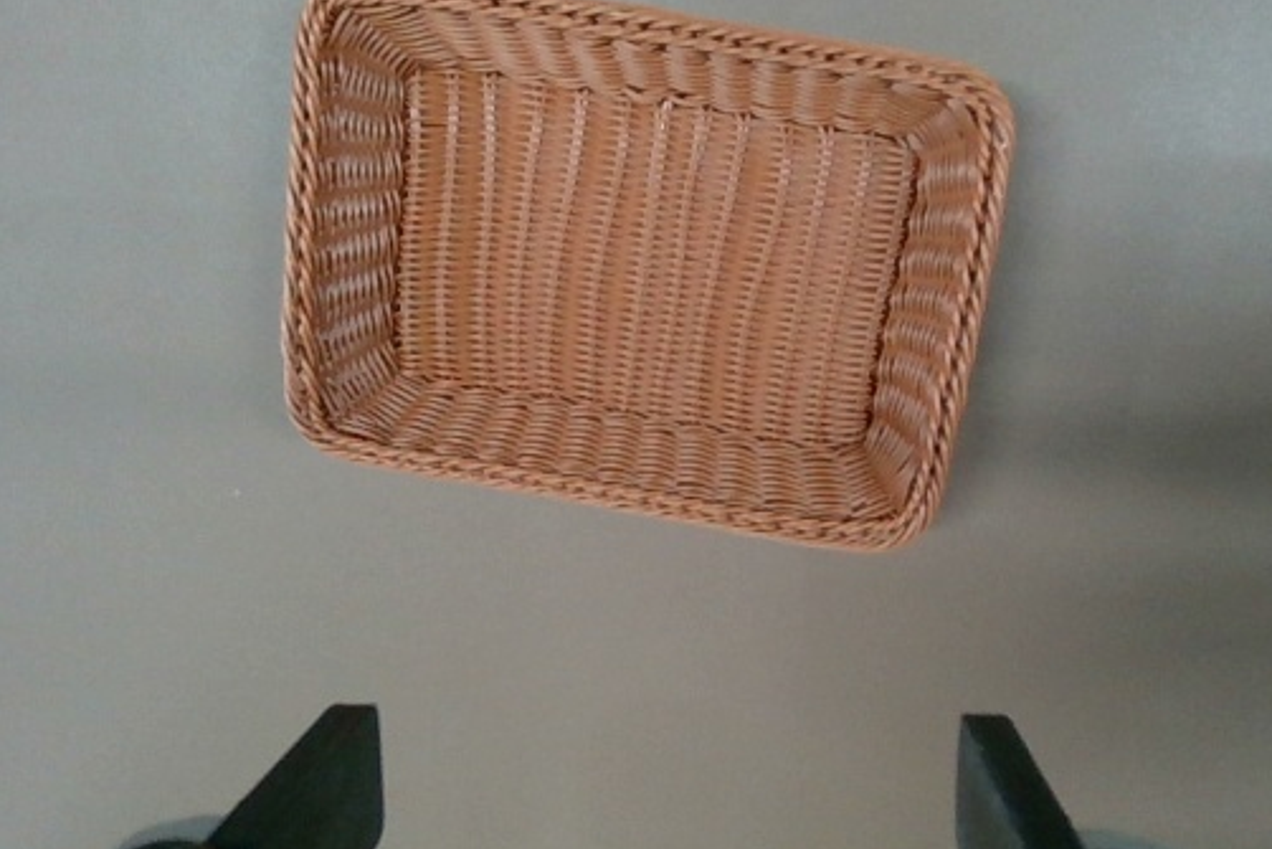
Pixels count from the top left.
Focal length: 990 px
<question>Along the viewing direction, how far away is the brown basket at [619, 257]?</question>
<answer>about 0.538 m</answer>
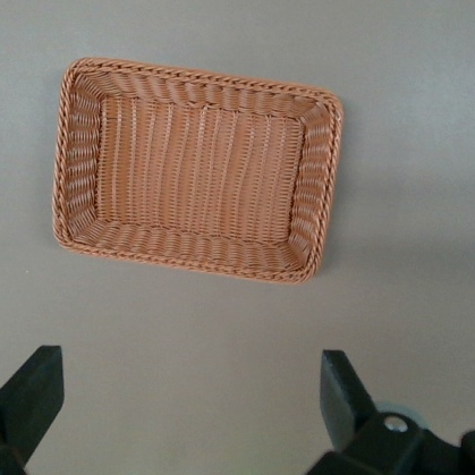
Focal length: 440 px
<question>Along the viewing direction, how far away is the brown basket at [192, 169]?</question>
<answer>about 0.599 m</answer>
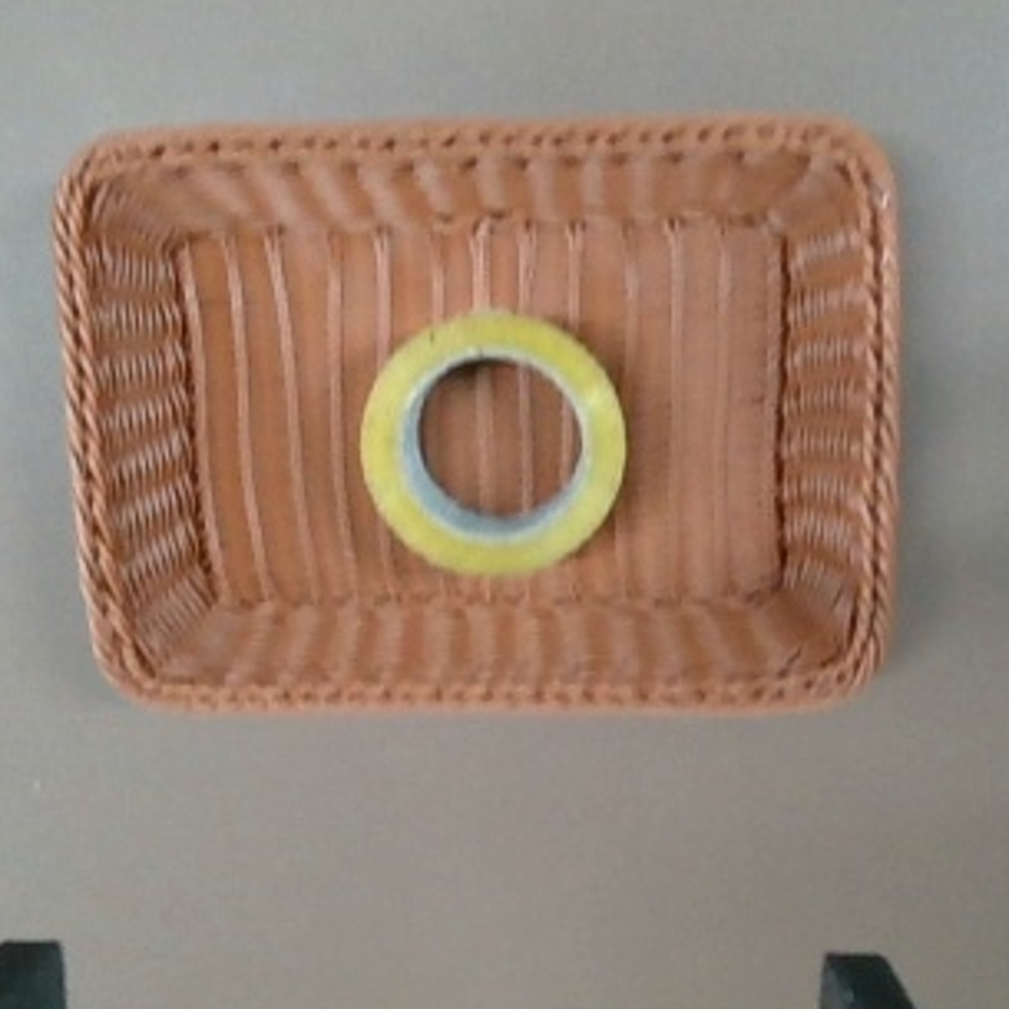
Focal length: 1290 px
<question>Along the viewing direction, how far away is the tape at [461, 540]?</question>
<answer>about 0.560 m</answer>
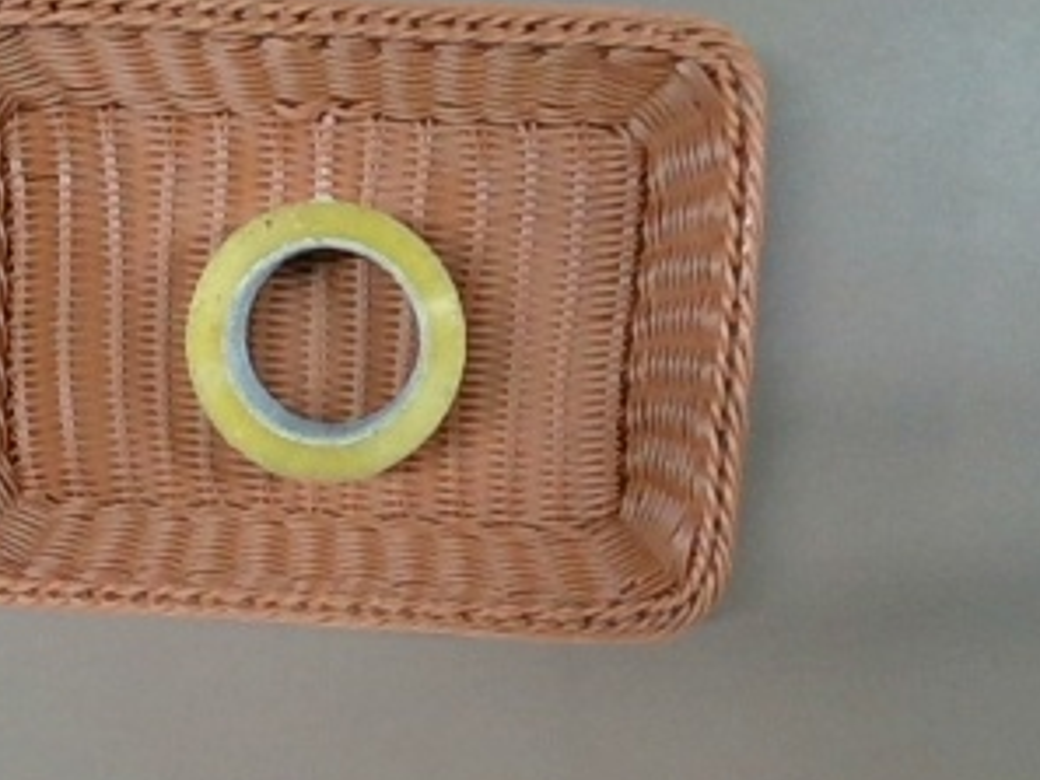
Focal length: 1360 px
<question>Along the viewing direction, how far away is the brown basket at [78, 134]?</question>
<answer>about 0.583 m</answer>
